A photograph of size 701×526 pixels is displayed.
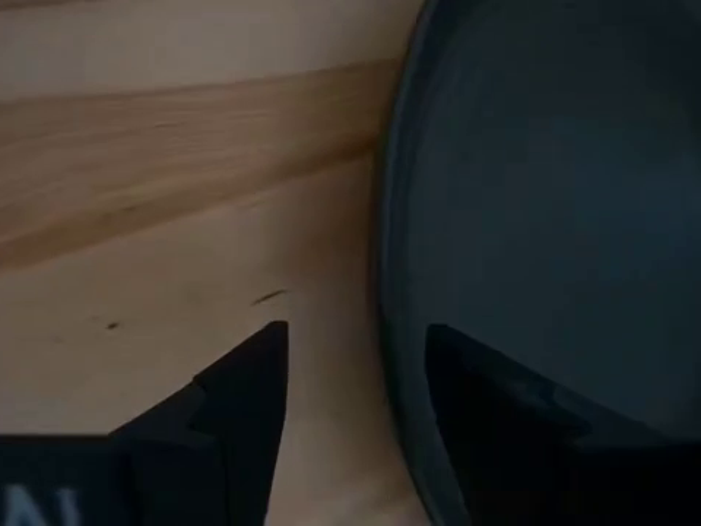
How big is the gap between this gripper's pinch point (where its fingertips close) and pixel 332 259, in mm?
25

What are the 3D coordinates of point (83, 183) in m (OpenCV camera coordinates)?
(-0.053, -0.016, 0.091)

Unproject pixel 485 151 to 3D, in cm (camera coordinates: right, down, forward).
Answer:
(4.1, -3.5, 14.9)

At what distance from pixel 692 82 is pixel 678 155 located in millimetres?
30

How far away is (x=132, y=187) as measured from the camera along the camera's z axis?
95 mm

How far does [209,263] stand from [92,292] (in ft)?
0.08

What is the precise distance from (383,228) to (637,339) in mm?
118

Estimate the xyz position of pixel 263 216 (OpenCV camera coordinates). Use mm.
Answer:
(-20, -11, 109)

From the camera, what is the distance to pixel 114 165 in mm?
93

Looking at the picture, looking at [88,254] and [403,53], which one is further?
[403,53]

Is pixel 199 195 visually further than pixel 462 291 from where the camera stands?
No

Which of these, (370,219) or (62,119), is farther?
(370,219)

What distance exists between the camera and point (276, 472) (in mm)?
115

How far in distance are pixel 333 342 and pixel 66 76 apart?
8.3cm

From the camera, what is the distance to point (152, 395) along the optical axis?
101mm

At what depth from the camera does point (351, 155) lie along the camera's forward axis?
0.12 m

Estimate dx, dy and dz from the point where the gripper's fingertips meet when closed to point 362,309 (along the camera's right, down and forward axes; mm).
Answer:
(0, -8, 18)

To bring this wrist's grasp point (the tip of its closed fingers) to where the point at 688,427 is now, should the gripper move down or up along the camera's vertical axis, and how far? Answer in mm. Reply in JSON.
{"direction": "down", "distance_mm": 43}

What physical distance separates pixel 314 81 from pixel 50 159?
2.47 inches

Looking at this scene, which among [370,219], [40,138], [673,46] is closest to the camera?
[40,138]

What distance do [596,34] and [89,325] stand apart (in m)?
0.18

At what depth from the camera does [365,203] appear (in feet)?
0.42

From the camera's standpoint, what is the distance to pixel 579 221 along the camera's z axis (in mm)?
167

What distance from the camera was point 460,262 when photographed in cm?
14.4

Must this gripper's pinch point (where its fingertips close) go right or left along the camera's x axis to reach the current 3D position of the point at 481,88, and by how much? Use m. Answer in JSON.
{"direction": "right", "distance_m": 0.037}

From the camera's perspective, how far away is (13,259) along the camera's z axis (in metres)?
0.09

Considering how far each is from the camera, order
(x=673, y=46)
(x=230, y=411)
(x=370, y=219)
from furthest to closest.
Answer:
(x=673, y=46)
(x=370, y=219)
(x=230, y=411)
